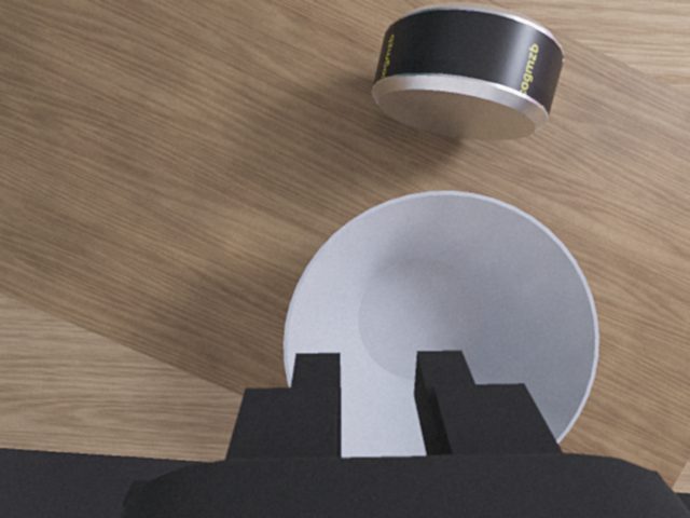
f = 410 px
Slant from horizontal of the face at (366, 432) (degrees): 58 degrees
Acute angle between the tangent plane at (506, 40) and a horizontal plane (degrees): 6 degrees
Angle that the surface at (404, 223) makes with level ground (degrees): 58 degrees
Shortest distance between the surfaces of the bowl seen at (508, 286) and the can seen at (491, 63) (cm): 3.6 cm
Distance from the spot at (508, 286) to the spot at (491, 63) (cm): 11.8 cm
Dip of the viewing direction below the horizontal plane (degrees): 84 degrees
